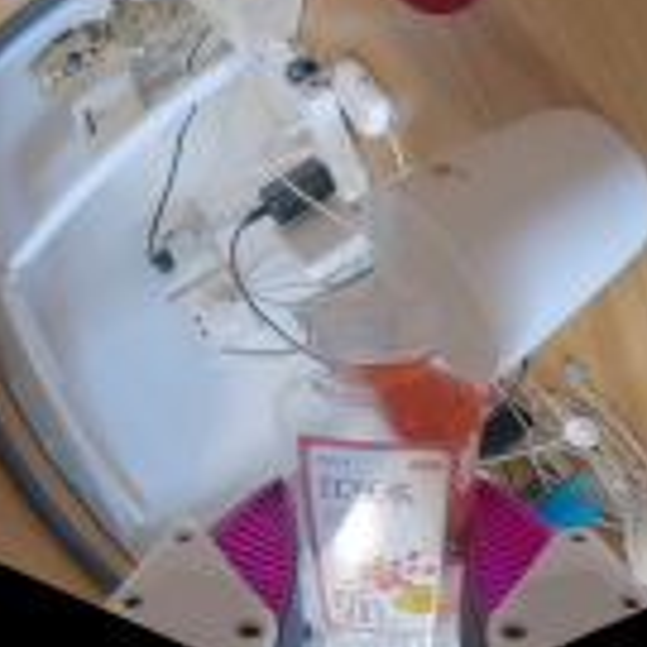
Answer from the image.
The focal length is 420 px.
The image puts the spot at pixel (83, 155) at a depth of 16.8 inches.
The spot at pixel (184, 179) is farther from the camera than the spot at pixel (548, 16) by 13.7 inches.
The spot at pixel (208, 553) sits 3.8 inches from the camera.
The image puts the spot at pixel (184, 519) at a depth of 19.7 inches.
The distance from the camera to the spot at pixel (476, 198) is 4.1 inches.
